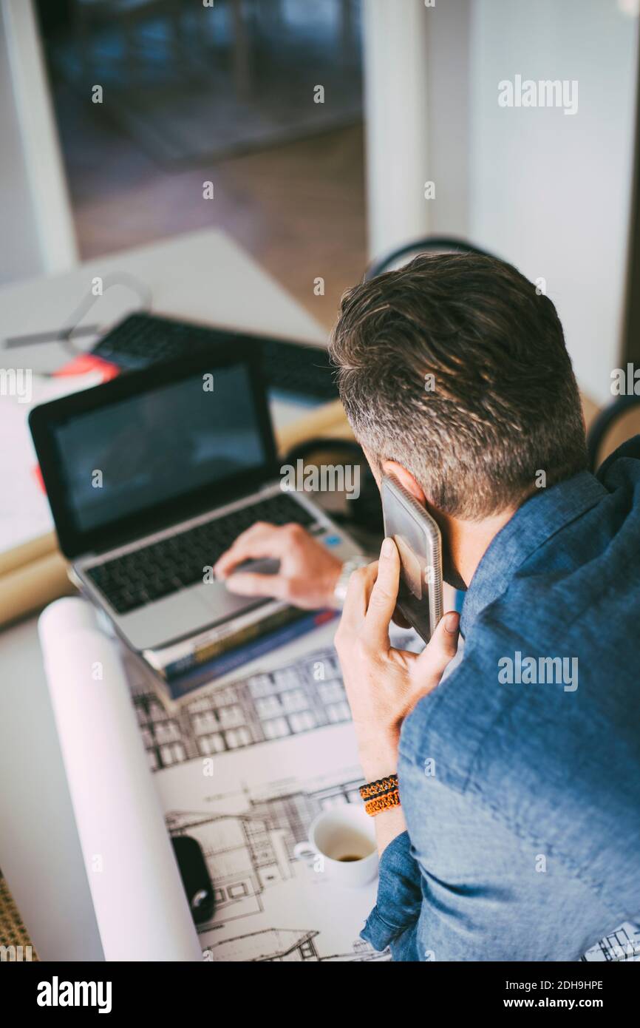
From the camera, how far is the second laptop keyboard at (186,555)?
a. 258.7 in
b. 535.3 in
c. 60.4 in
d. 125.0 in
c

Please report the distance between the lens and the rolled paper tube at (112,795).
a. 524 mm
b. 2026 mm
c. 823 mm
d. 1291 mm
d

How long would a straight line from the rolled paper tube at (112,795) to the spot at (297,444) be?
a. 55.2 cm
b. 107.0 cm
a

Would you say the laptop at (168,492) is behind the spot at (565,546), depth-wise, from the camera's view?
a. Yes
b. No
a

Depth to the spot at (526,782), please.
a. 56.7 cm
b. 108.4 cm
b

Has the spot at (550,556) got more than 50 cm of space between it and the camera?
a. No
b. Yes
b

